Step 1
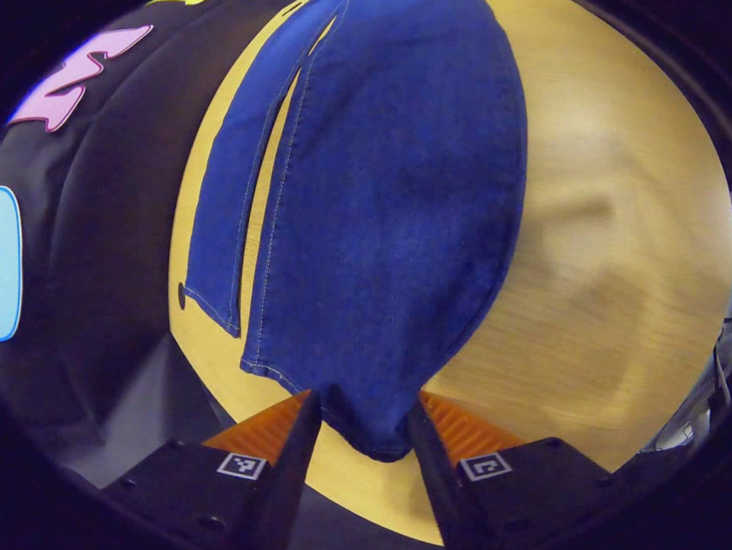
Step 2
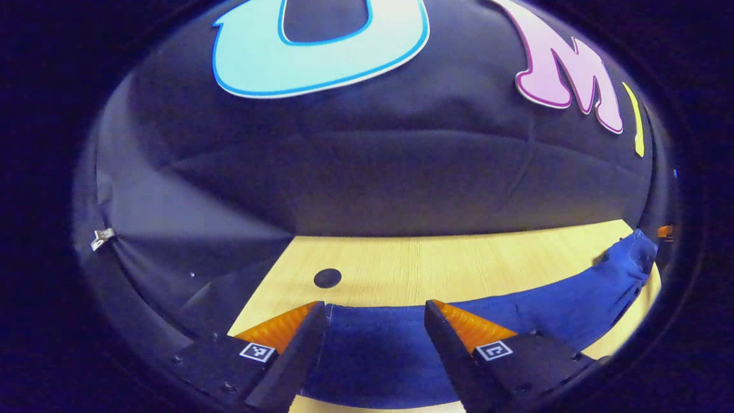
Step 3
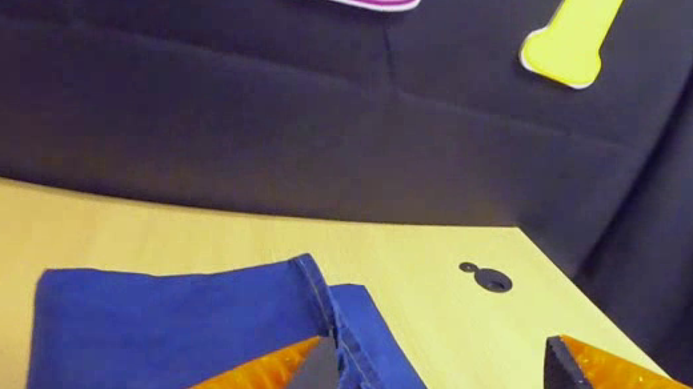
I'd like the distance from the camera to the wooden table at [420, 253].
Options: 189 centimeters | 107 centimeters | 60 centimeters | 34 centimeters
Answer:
60 centimeters
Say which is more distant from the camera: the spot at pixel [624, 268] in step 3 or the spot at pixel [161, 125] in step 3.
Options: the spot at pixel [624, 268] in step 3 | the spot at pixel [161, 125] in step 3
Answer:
the spot at pixel [624, 268] in step 3
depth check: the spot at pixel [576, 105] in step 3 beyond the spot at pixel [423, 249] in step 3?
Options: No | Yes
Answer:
No
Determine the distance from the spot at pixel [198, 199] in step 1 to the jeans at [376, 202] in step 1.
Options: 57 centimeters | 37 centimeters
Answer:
37 centimeters
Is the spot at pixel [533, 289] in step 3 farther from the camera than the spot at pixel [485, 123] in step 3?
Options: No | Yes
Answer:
Yes
